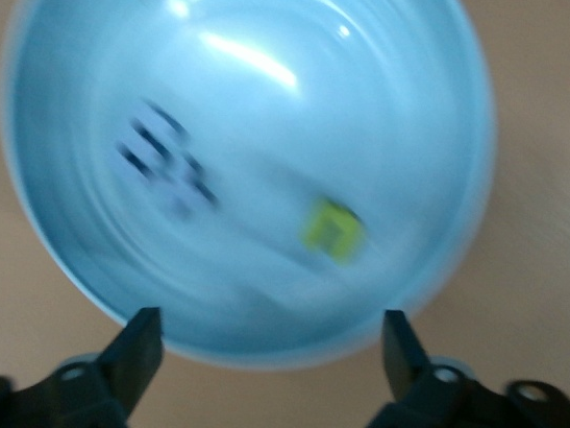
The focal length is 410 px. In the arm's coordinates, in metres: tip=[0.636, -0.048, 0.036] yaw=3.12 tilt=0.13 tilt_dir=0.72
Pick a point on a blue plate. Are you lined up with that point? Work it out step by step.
Blue plate: pixel (248, 110)
Going straight down, the gripper lands at: (280, 304)
Error right in the image ≈ -0.013 m
Error up in the image ≈ 0.091 m
Image right, in the arm's axes = (cos(yaw), sin(yaw)) = (cos(3.12), sin(3.12)) = (-1.000, 0.022)
Image up, in the arm's axes = (-sin(yaw), cos(yaw)) = (-0.022, -1.000)
Move = error right × image right + error up × image up = -0.013 × (-1.000, 0.022) + 0.091 × (-0.022, -1.000) = (0.011, -0.091) m
Target = tip + move = (0.636, -0.048) + (0.011, -0.091) = (0.647, -0.139) m
Distance to move = √(0.011² + (-0.091)²) = 0.092 m
Lined up (within 0.02 m)? 0.092 ≥ 0.02, so no
